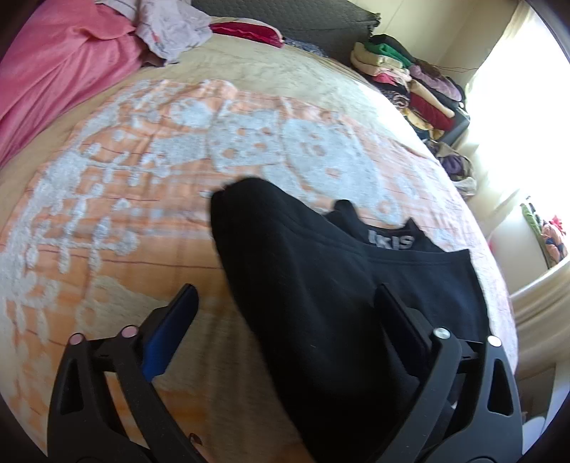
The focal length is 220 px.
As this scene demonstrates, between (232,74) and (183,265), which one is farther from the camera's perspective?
(232,74)

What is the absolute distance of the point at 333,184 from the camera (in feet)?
0.941

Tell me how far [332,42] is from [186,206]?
1878 millimetres

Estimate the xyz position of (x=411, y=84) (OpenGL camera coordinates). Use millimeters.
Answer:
(934, 1050, -1161)

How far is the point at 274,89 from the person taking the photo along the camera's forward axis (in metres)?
0.449

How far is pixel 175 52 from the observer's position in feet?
1.275

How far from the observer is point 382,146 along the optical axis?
0.470 m

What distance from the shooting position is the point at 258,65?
1.824 ft

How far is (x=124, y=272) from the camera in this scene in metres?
0.131

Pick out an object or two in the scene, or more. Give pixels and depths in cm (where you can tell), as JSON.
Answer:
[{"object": "pink cover", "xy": [60, 74]}, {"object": "black garment", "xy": [320, 291], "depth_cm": 12.1}, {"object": "pale garment", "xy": [171, 28]}]

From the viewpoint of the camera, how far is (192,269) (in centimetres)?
15.6

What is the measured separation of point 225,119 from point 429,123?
172.5 cm

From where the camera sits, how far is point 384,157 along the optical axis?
0.432m

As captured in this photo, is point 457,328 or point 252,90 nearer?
point 457,328

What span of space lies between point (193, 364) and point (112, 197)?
0.164m

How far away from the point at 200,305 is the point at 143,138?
0.701ft

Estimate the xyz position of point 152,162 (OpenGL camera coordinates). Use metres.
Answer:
(-0.146, 0.071, -0.204)

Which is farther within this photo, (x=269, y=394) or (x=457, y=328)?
(x=457, y=328)
